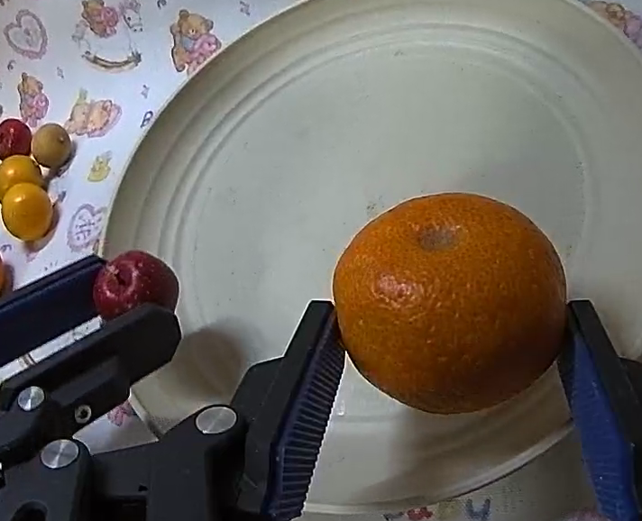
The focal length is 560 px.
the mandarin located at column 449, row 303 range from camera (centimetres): 9.9
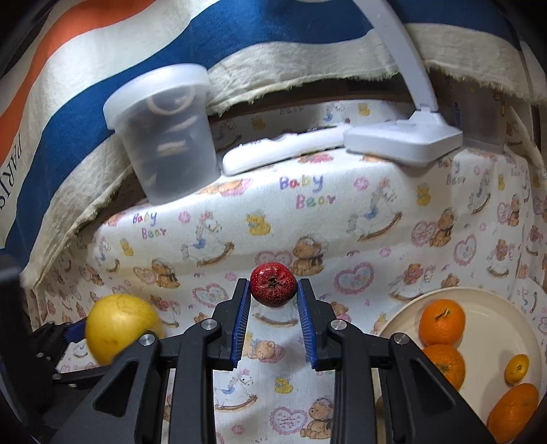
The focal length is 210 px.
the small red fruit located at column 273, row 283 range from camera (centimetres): 11.6
